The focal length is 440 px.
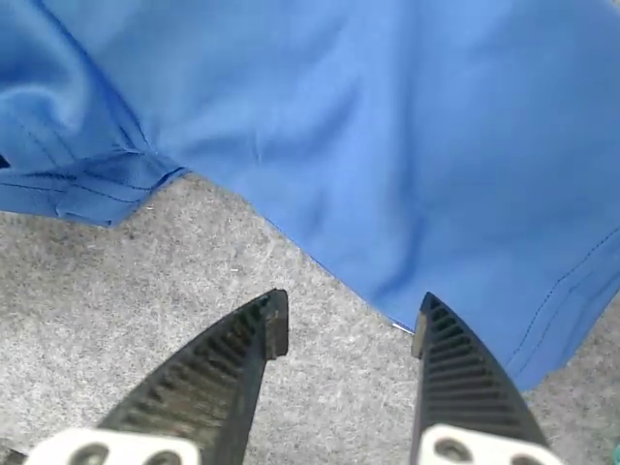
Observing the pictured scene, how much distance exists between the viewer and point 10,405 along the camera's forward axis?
22.9 centimetres

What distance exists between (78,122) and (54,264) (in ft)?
0.243

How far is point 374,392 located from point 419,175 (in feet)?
0.382

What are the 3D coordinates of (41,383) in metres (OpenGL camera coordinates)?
(-0.143, -0.077, -0.224)

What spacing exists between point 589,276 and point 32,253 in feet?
0.855

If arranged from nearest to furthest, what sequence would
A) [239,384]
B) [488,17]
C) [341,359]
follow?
1. [239,384]
2. [488,17]
3. [341,359]

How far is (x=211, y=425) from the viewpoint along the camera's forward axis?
0.081 metres

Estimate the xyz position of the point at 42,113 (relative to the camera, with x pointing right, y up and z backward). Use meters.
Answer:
(-0.103, 0.044, -0.163)

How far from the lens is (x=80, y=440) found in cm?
7.2

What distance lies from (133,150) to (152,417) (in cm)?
12.6

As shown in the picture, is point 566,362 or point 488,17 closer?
point 488,17

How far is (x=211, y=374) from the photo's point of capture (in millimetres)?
93

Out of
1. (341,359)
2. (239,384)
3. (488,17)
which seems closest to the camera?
(239,384)

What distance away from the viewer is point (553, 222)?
195mm

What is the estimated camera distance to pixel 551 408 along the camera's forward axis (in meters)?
0.233

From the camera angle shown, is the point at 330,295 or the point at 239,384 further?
the point at 330,295

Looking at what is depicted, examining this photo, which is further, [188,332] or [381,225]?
[188,332]

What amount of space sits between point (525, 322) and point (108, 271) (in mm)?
197

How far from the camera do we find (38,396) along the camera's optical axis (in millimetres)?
227

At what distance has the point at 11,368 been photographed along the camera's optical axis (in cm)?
22.1

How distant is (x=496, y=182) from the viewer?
18.6 cm

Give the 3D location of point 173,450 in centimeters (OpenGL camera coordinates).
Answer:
(-2.4, -3.6, -7.2)

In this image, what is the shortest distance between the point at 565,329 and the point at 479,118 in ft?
0.377
